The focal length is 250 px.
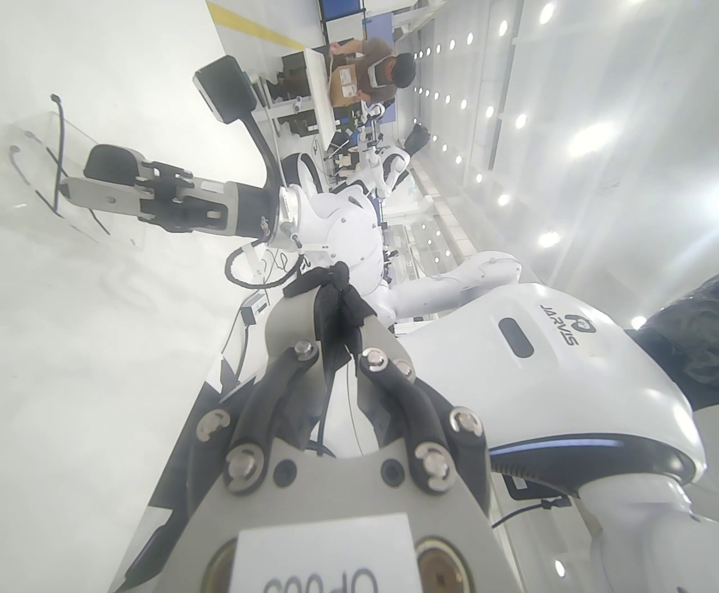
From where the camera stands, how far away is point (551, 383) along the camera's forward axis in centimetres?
31.0

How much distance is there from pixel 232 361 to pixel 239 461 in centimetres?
152.7

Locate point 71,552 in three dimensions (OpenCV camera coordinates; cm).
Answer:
(-24.4, 23.0, 22.2)

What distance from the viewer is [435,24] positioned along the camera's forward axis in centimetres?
531.3

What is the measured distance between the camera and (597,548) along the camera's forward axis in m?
0.303

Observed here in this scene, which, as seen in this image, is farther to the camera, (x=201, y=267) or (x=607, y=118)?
(x=607, y=118)

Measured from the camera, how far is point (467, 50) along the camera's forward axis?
4.904 m

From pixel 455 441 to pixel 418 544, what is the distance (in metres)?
0.026

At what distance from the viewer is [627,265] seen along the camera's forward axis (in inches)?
114.76

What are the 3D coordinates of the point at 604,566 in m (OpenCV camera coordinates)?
(0.295, 0.310, 0.285)

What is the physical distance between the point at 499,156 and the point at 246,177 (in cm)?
548.3

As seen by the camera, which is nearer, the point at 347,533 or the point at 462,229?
the point at 347,533

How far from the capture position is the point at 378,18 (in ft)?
15.704

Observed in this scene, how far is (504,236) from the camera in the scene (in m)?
4.675

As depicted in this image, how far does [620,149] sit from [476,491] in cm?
446.8

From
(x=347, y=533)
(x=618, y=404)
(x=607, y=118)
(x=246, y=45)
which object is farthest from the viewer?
(x=607, y=118)

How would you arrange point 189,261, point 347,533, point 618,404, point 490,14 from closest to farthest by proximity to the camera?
point 347,533
point 618,404
point 189,261
point 490,14

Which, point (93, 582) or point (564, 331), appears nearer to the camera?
point (93, 582)

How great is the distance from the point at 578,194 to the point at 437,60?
451.8cm

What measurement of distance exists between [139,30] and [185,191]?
0.349 metres

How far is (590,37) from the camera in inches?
117.60

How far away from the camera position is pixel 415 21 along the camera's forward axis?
207.95 inches

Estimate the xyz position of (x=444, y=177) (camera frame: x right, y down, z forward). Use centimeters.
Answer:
(233.5, -275.6, 591.0)
